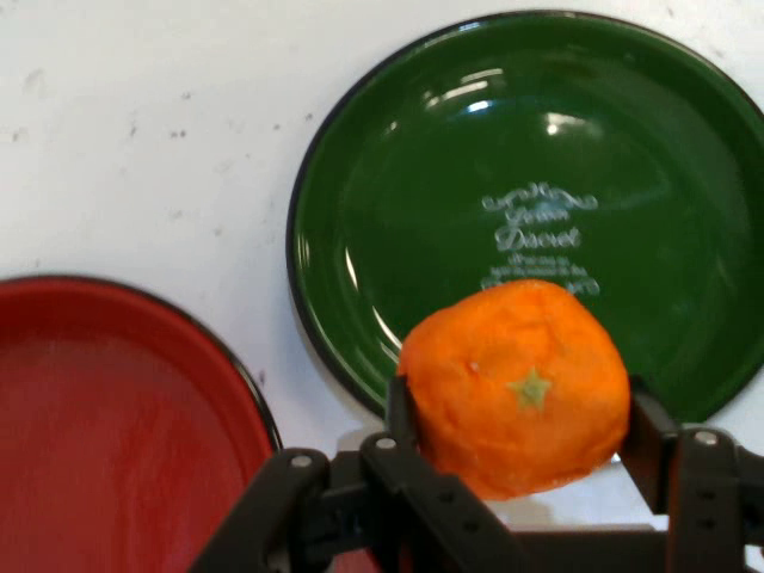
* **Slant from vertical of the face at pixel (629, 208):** 88 degrees
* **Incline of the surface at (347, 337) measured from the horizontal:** 51 degrees
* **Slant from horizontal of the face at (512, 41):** 53 degrees
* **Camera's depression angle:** 69 degrees
